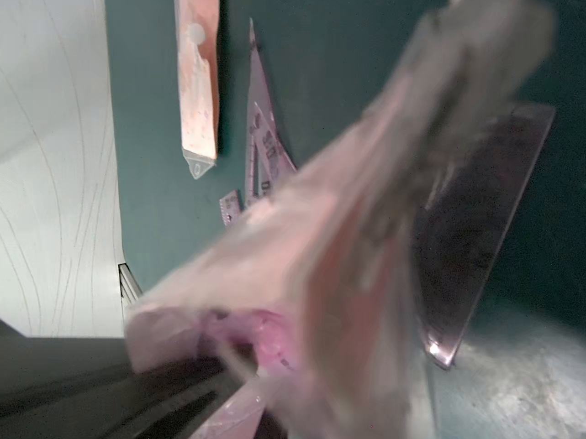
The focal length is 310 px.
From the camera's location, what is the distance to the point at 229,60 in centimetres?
23.4

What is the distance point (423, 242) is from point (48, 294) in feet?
2.33

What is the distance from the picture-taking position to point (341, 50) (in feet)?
0.51

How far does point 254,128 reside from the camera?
0.710 ft

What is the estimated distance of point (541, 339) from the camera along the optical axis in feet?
0.34

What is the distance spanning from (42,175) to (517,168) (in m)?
0.65

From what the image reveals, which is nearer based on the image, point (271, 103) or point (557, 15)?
point (557, 15)

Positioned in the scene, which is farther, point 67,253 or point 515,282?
point 67,253

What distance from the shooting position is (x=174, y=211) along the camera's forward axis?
1.159 ft

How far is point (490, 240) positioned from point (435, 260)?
2.2 centimetres

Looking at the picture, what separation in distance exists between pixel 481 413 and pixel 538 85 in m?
0.11

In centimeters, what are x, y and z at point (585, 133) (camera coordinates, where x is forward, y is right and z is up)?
(9.3, 8.6, 2.3)

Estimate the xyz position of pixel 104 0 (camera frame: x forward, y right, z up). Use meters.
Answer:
(0.488, -0.297, 0.321)

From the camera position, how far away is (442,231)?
0.13 meters

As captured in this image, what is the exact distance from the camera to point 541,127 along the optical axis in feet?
0.33

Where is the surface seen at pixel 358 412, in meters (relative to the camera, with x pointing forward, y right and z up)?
(0.085, 0.018, -0.051)

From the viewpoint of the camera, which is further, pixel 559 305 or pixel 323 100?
pixel 323 100

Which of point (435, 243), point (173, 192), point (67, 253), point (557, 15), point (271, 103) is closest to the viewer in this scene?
point (557, 15)

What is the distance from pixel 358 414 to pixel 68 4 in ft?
2.06

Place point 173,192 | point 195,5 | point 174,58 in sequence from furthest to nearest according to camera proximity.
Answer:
point 173,192, point 174,58, point 195,5

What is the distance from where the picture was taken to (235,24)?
0.22 metres

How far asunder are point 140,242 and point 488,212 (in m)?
0.49

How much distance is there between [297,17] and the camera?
6.98 inches
